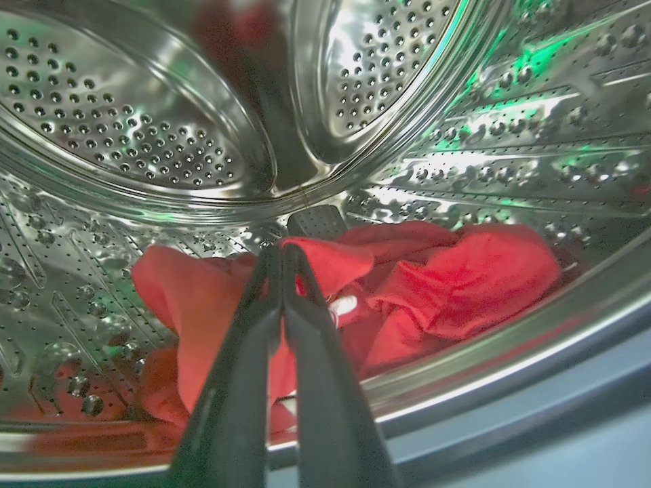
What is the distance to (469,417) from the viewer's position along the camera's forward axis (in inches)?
7.34

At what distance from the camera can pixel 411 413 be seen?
194mm

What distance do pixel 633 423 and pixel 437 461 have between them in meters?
0.086

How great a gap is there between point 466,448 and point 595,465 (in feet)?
0.171

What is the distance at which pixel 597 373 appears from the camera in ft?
0.558

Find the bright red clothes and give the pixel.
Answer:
[455,284]

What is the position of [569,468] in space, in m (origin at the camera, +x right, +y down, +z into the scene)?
(0.108, 0.099, 0.156)

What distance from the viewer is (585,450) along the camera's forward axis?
157mm

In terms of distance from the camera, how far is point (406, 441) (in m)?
0.185

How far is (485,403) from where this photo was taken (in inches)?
7.37

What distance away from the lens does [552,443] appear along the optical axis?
16.6 centimetres

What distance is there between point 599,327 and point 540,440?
6.2 cm

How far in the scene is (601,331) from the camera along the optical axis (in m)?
0.175

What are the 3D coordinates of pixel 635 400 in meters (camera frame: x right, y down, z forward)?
(0.136, 0.069, 0.157)

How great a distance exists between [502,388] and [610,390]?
0.045 m
